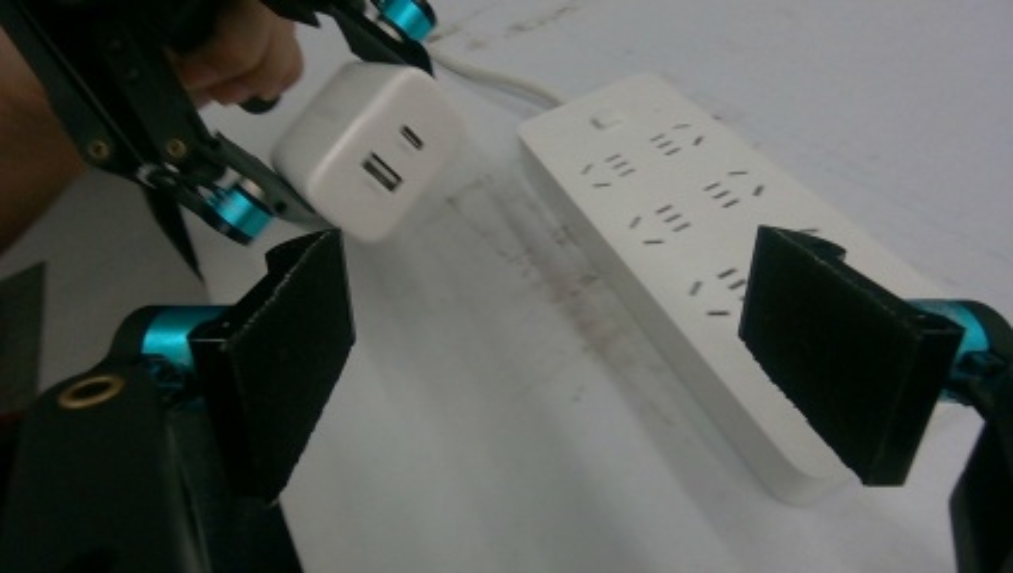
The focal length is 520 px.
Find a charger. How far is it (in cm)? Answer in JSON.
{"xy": [364, 149], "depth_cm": 13.6}
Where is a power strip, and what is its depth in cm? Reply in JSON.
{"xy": [667, 216], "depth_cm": 22.5}
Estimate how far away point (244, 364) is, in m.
0.07
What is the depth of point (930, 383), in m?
0.07
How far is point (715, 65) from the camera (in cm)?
33.2
